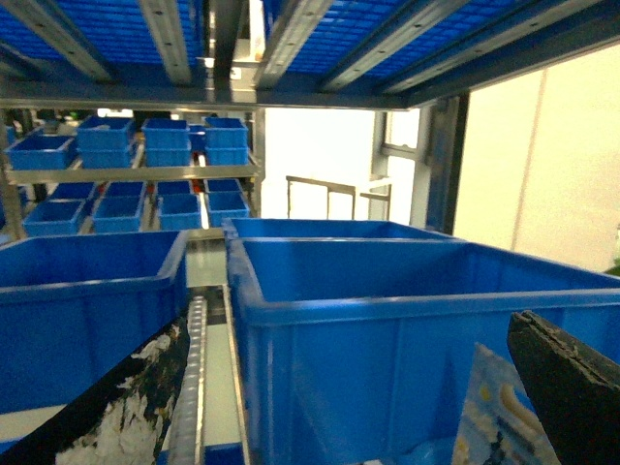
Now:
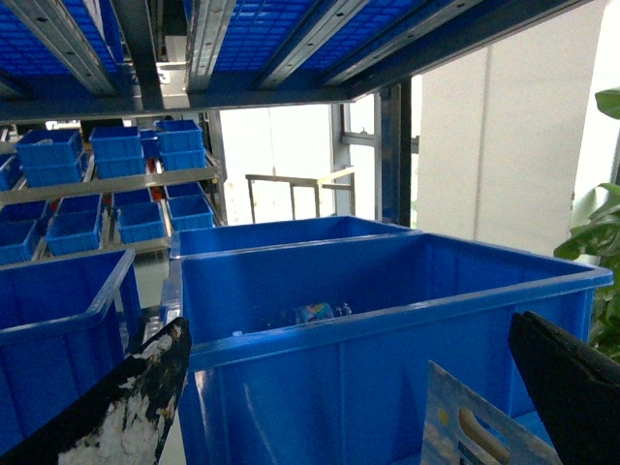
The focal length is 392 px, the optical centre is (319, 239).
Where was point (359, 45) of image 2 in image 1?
[424, 56]
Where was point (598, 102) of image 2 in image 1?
out of view
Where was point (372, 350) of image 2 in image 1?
[428, 330]
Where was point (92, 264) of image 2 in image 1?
[148, 240]
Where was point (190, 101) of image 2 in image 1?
[257, 97]
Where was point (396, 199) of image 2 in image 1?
[442, 209]
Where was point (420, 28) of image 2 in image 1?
[489, 44]
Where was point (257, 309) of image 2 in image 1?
[303, 295]
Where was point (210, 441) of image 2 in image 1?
[278, 391]
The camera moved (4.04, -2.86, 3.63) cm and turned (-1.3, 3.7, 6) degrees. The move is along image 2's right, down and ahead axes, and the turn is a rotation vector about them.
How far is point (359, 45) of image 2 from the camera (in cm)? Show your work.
In image 1: (424, 56)
Lens distortion: small
Corrected for the turn = (424, 56) rotated by (1.3, -3.7, -6) degrees = (378, 39)
Parallax in x = 378 - 359 = 19 px
Pixels from centre = 378 - 319 = 59 px
Depth = (focal length * move right - pixels from centre * move ahead) / parallax = (392 * 4.04 - 59 * 3.63) / 19 = (1583.68 - 214.17) / 19 = 1369.51 / 19 = 72.1 cm
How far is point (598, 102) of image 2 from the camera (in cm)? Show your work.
In image 1: out of view, so can't triangulate
Depth ~ 105.3 cm
